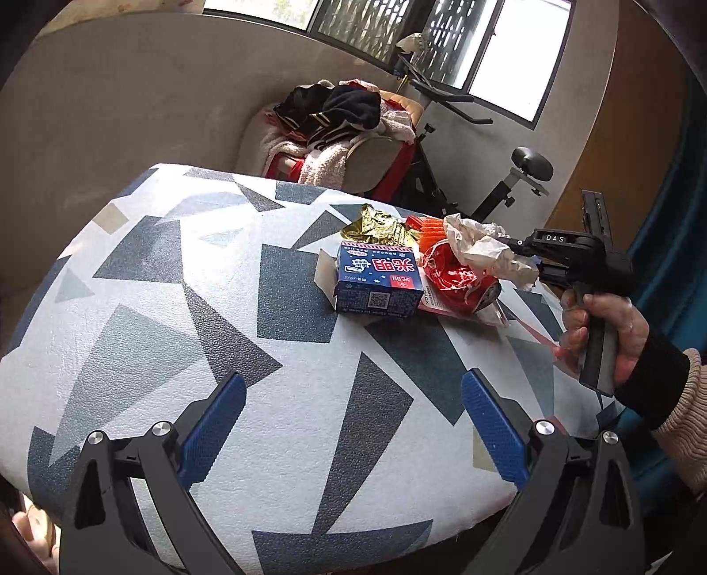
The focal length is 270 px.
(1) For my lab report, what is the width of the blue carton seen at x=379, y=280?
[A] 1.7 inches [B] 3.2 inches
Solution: [B] 3.2 inches
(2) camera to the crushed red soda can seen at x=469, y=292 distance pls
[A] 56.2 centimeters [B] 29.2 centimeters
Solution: [B] 29.2 centimeters
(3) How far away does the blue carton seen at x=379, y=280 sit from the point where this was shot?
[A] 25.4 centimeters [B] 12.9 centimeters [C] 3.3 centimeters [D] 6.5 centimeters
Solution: [A] 25.4 centimeters
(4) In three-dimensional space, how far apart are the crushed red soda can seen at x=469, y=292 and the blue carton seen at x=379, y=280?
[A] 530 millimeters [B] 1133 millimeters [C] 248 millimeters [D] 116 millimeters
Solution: [D] 116 millimeters
